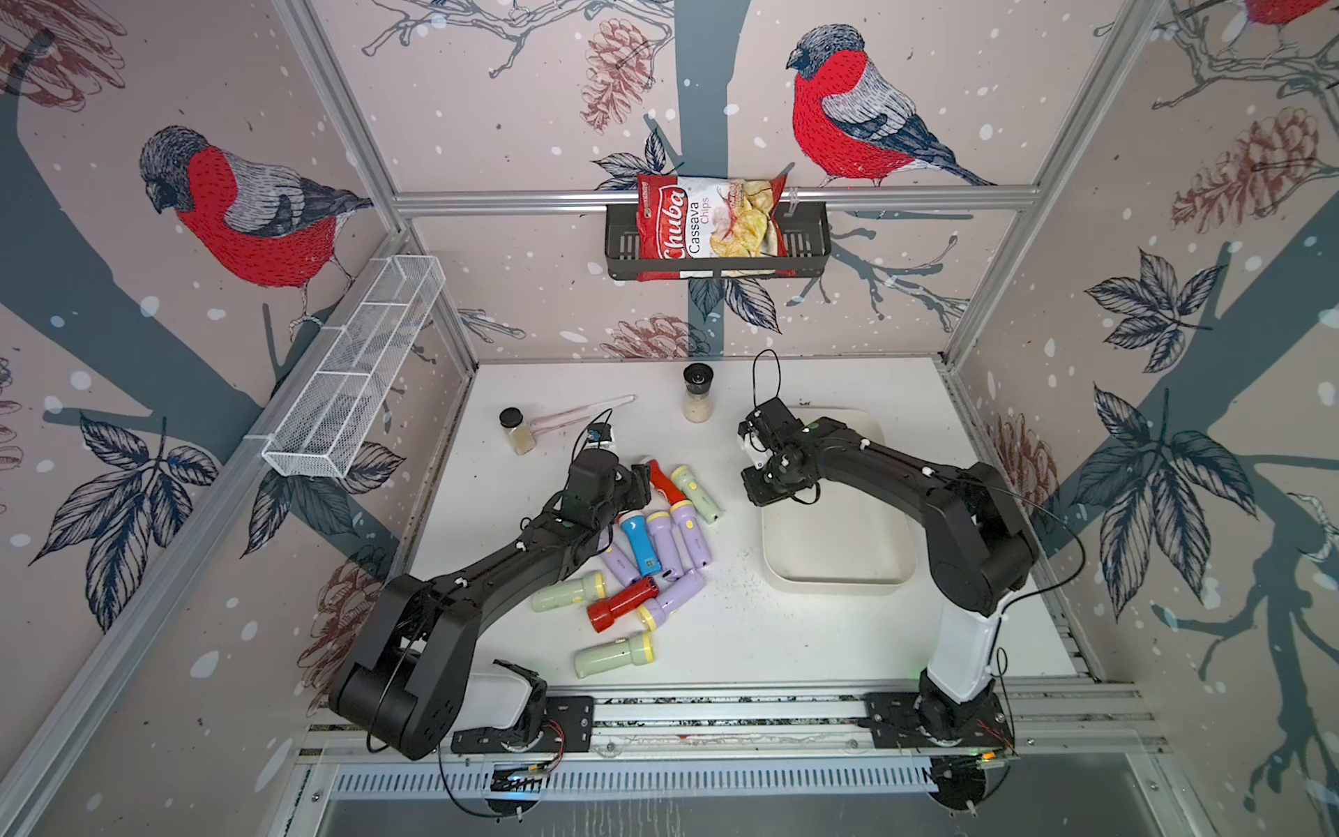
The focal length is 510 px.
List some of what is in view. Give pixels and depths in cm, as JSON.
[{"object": "purple flashlight", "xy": [672, 596], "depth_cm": 83.9}, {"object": "red flashlight", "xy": [602, 615], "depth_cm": 81.7}, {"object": "red cassava chips bag", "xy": [678, 215], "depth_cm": 88.4}, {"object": "green flashlight front", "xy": [639, 647], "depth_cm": 78.1}, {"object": "small jar with black lid", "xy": [522, 436], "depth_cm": 101.9}, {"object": "glass grinder with black cap", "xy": [698, 406], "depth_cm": 108.4}]
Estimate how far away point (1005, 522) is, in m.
0.518
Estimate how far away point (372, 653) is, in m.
0.437
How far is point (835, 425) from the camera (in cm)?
70.7
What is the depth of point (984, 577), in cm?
49.7
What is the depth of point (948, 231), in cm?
102.9
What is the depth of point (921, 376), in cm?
121.3
